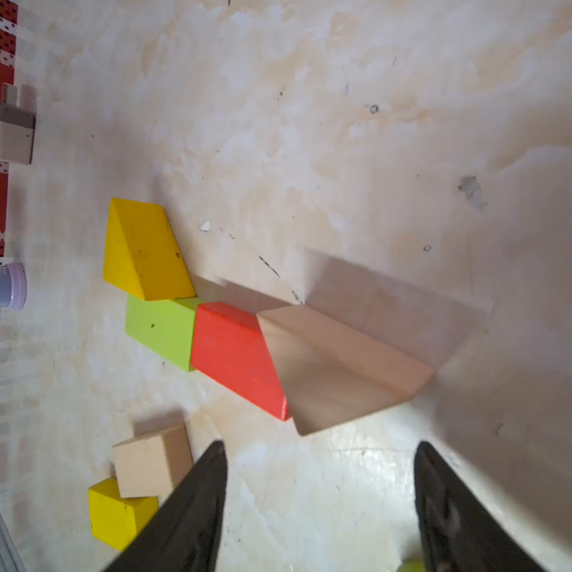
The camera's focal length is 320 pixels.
Q: how far do I still have to push forward to be even with the beige cube near (154, 461)
Give it in m. Answer in JSON.
A: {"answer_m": 0.053}
Q: What's the horizontal offset of the beige cube near (154, 461) from the tool tip in this view? Give it in m. Answer in JSON. Positive means right.
A: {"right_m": -0.088}
